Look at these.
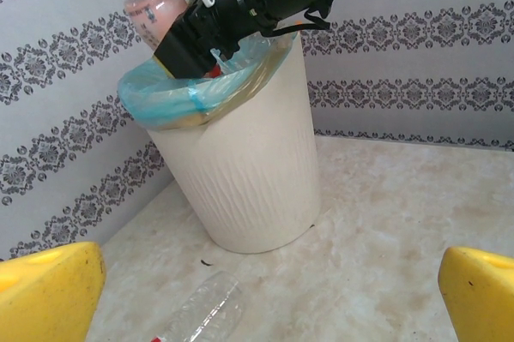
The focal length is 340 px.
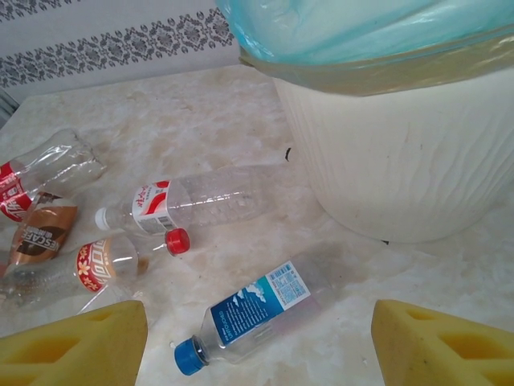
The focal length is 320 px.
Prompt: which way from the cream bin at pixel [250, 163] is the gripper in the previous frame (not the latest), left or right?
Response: Right.

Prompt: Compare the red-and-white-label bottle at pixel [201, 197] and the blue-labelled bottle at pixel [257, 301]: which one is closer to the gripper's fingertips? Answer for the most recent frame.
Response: The blue-labelled bottle.

